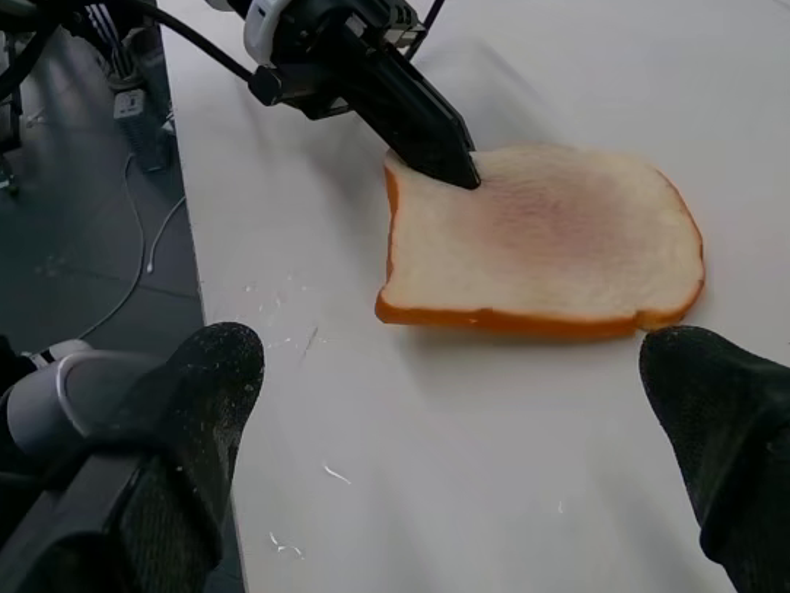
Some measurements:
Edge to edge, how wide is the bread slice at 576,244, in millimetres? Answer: 138
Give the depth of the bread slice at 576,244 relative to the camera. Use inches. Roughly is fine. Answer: 10
